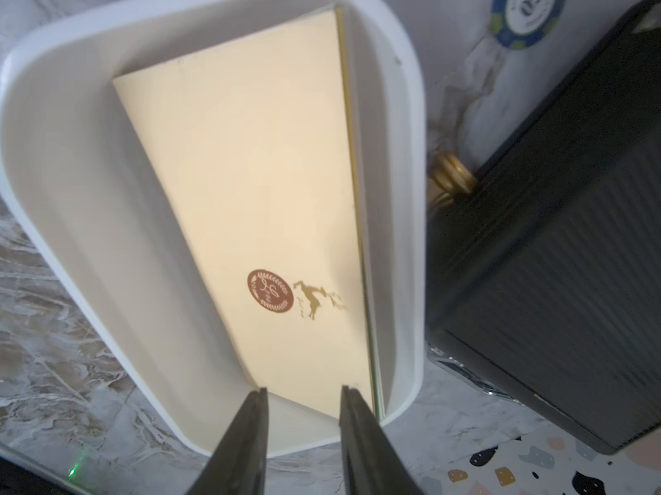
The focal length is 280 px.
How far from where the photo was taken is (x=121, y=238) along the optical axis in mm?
136

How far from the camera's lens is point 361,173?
0.113 meters

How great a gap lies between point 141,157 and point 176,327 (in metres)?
0.101

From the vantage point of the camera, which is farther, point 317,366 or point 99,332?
point 317,366

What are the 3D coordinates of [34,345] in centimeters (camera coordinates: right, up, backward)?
(-23.0, -7.1, -19.4)

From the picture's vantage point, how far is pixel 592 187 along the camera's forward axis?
0.474 ft

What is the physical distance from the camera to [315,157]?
0.110m

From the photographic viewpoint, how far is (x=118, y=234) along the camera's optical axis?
134 millimetres

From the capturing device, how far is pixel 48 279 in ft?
0.571

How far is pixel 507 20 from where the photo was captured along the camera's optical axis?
6.34 inches

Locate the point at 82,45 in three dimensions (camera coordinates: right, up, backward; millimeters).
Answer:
(-82, 62, -84)

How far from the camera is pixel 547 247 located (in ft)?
0.513

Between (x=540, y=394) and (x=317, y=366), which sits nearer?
(x=317, y=366)

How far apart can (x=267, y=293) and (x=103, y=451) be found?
27.8 centimetres

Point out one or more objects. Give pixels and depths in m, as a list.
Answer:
- single white storage box (55, 192): 0.106 m
- brown seal (270, 291): 0.156 m

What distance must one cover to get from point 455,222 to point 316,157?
113 mm

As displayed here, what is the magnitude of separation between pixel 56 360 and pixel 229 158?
0.755ft

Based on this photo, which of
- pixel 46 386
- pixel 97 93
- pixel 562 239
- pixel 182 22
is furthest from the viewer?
pixel 46 386
